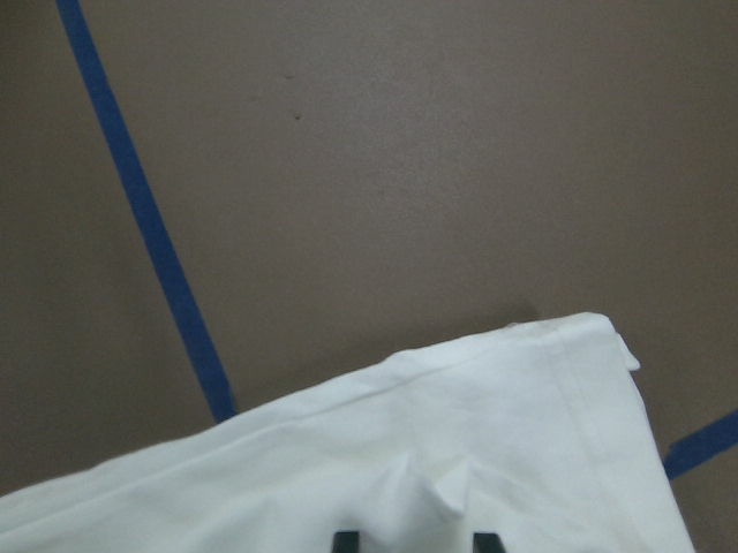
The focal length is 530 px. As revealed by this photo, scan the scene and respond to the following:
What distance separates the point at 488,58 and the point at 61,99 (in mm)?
193

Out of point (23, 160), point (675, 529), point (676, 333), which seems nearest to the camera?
point (675, 529)

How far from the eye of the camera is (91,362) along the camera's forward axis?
8.03 inches

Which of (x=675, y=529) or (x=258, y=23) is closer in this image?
(x=675, y=529)

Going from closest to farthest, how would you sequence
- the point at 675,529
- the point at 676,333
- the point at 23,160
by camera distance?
the point at 675,529 → the point at 676,333 → the point at 23,160

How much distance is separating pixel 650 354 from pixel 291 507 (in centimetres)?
14.2

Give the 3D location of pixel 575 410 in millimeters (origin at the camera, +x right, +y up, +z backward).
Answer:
(72, -48, -186)

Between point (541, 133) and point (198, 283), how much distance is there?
0.16 metres

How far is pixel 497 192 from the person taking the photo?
0.22 meters

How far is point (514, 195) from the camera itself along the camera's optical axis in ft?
0.72

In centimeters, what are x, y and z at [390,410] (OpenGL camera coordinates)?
(0.7, -4.8, -18.7)

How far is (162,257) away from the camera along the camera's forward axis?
216mm

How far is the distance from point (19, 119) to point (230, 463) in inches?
7.11

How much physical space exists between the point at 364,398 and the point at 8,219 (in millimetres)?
167

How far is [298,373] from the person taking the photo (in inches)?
7.93

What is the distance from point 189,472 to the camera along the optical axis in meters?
0.18

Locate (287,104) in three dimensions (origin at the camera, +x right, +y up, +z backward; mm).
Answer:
(-37, 75, -236)

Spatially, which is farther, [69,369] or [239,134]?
[239,134]

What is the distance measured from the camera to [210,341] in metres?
0.21

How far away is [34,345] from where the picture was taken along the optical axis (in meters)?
0.21

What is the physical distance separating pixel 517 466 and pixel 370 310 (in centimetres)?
7.6

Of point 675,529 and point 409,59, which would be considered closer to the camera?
point 675,529

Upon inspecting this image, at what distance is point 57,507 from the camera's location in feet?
0.60
